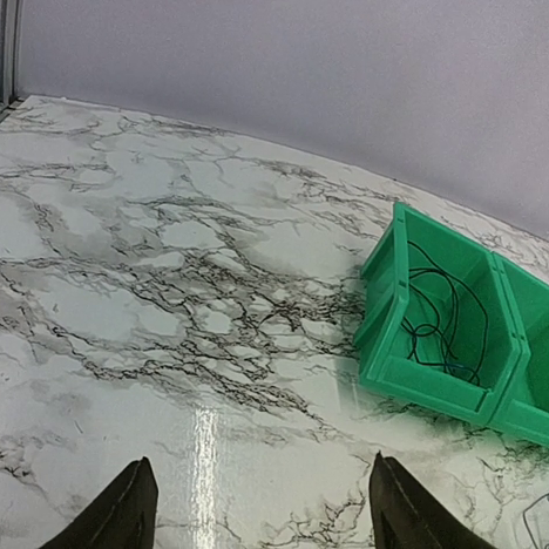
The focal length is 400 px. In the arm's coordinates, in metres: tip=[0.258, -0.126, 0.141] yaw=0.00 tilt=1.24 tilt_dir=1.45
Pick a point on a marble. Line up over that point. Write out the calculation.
Marble: at (126, 285)
Where the gripper would land: (186, 538)
Error right in the picture ≈ -0.065 m
Error up in the picture ≈ 0.175 m
Picture right, in the arm's axes = (cos(yaw), sin(yaw)) = (cos(0.00), sin(0.00)) = (1.000, 0.000)
Picture up, in the arm's axes = (-sin(yaw), cos(yaw)) = (0.000, 1.000)
Move = error right · picture right + error up · picture up = -0.065 · (1.000, 0.000) + 0.175 · (0.000, 1.000) = (-0.065, 0.175) m
Target = tip + move = (0.258, -0.126) + (-0.065, 0.175) = (0.193, 0.049) m
Length of the move = √((-0.065)² + 0.175²) = 0.187 m
Lined up before the move (within 0.02 m)? 0.187 ≥ 0.02, so no
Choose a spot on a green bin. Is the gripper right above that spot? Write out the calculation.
Green bin: at (444, 397)
Where the gripper would land: (186, 538)
Error right in the picture ≈ 0.177 m
Error up in the picture ≈ 0.096 m
Picture right, in the arm's axes = (cos(yaw), sin(yaw)) = (cos(0.00), sin(0.00)) = (1.000, 0.000)
Picture up, in the arm's axes = (-sin(yaw), cos(yaw)) = (0.000, 1.000)
Move = error right · picture right + error up · picture up = 0.177 · (1.000, 0.000) + 0.096 · (0.000, 1.000) = (0.177, 0.096) m
Target = tip + move = (0.258, -0.126) + (0.177, 0.096) = (0.435, -0.030) m
Length of the move = √(0.177² + 0.096²) = 0.201 m
Lined up (within 0.02 m)? 0.201 ≥ 0.02, so no
